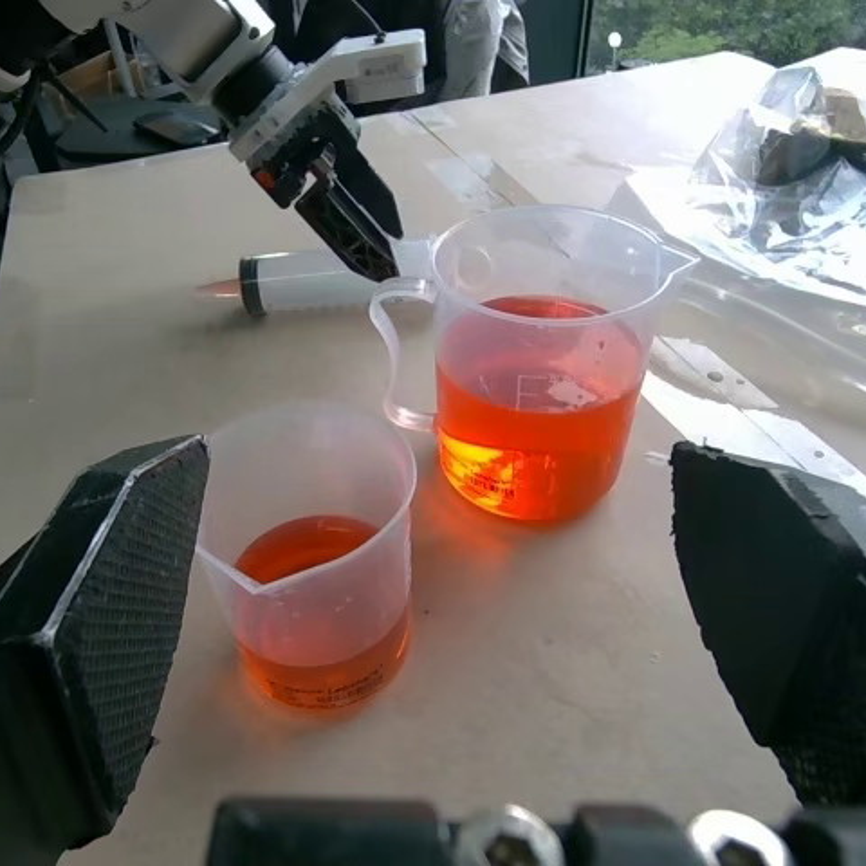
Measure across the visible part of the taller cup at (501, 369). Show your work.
True size: about 13.0 cm
Edges: (456, 489), (562, 207)
Apparent size = sqrt((562 - 456)^2 + (489 - 207)^2) = 301 px
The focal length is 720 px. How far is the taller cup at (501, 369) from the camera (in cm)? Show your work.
Distance from the camera = focal length * true size / apparent size = 720 * 13.0 / 301 = 31.1 cm
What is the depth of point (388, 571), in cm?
21.8
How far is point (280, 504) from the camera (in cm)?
26.6
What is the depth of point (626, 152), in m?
0.59
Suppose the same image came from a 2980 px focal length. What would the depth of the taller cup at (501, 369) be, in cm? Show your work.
Distance from the camera = focal length * true size / apparent size = 2980 * 13.0 / 301 = 128.7 cm
